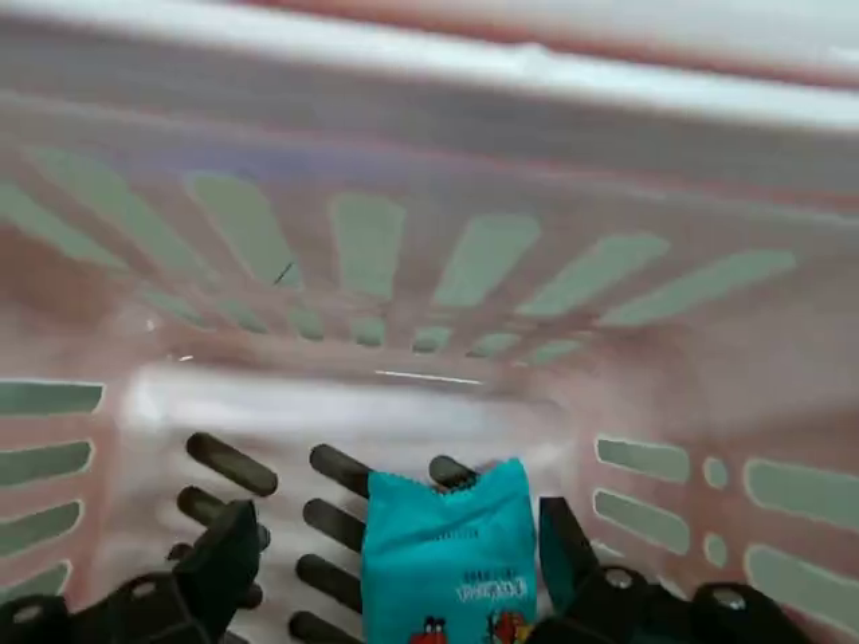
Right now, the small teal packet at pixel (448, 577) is 0.024 metres from the gripper tips.
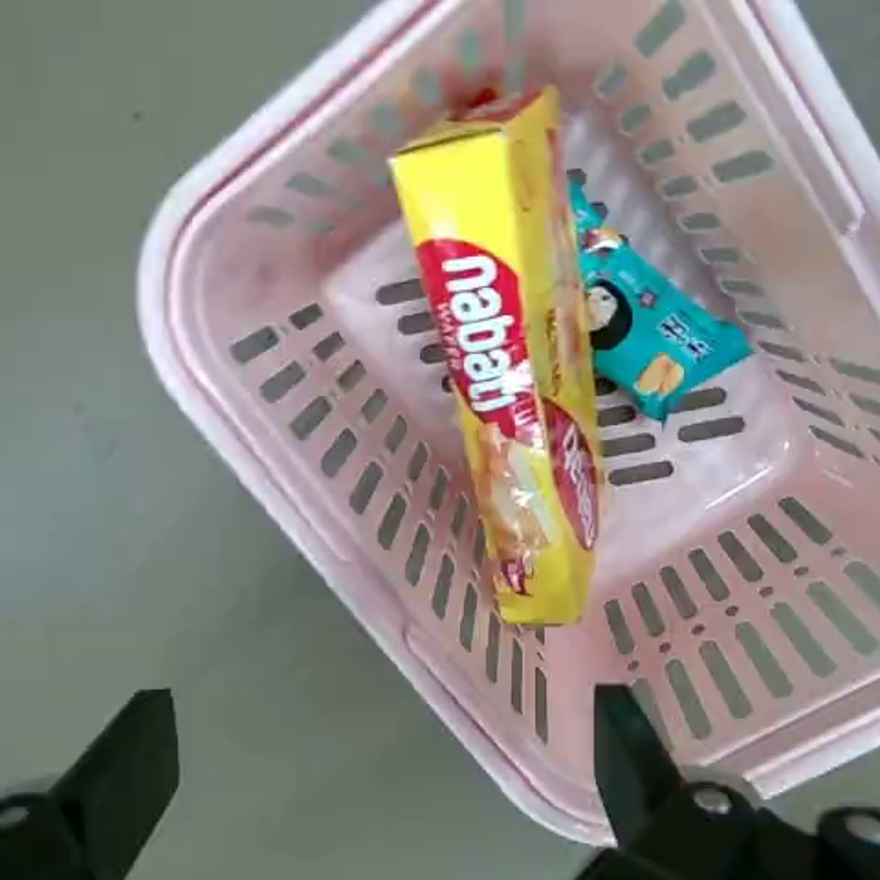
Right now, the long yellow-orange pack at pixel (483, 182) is 0.147 metres from the gripper tips.
